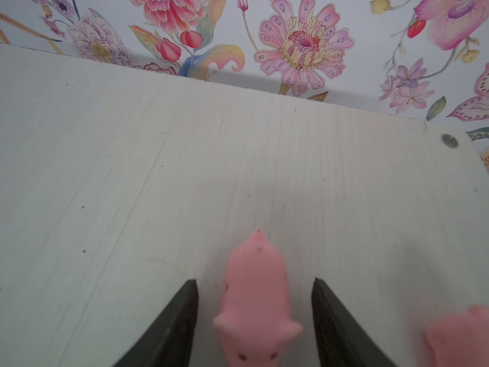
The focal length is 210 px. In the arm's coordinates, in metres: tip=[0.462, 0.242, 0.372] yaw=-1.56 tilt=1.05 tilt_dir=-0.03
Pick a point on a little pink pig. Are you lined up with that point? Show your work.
Little pink pig: pixel (257, 328)
Spot straight below the gripper: (250, 290)
Offset right in the picture ≈ 0.001 m
Offset up in the picture ≈ -0.013 m
Picture right, in the arm's axes = (cos(yaw), sin(yaw)) = (cos(-1.56), sin(-1.56)) = (0.011, -1.000)
Picture up, in the arm's axes = (-sin(yaw), cos(yaw)) = (1.000, 0.011)
Move = offset right * picture right + offset up * picture up = 0.001 * (0.011, -1.000) + (-0.013) * (1.000, 0.011) = (-0.013, -0.001) m
Goal = tip + move = (0.462, 0.242) + (-0.013, -0.001) = (0.449, 0.241) m
Length of the move = sqrt((-0.013)^2 + (-0.001)^2) = 0.013 m
Lined up (within 0.02 m)? 0.013 < 0.02, so yes
